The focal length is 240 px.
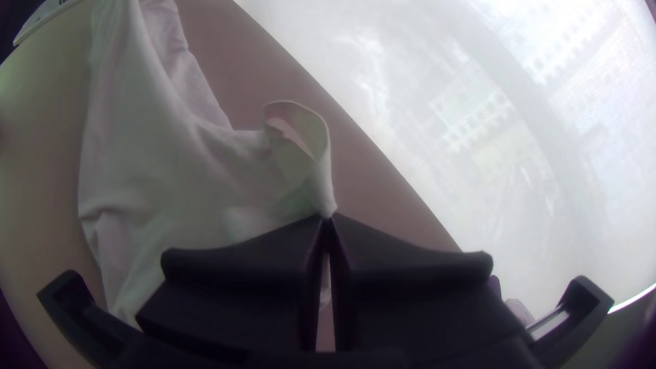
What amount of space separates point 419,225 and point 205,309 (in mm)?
280

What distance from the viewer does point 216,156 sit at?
181 millimetres

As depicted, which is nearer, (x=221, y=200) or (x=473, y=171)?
(x=221, y=200)

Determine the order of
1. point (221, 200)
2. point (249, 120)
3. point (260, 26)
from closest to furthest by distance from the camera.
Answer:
point (221, 200) < point (249, 120) < point (260, 26)

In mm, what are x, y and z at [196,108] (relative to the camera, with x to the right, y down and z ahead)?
(-144, -52, 223)

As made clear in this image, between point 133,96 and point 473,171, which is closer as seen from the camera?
point 133,96

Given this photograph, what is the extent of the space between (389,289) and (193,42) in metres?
0.373

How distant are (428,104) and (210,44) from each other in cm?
40.9

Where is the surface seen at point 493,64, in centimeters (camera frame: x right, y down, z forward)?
(29.5, -16.6, 32.2)

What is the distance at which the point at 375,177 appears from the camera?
28.1cm

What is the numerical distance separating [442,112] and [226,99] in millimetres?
386

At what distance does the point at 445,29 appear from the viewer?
1.157ft

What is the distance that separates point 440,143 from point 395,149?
0.167 metres

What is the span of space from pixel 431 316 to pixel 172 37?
378mm

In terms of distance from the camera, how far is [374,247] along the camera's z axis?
0.183ft

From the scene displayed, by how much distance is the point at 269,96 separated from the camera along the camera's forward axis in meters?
0.279

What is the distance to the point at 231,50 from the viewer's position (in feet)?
0.959

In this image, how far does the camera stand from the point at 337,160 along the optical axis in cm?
27.1

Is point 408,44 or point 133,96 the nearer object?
point 133,96

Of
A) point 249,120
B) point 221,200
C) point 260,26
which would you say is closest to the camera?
point 221,200

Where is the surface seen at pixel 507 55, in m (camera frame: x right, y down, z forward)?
(0.315, -0.179, 0.296)

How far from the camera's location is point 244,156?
7.05 inches

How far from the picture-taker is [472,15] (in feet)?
1.007
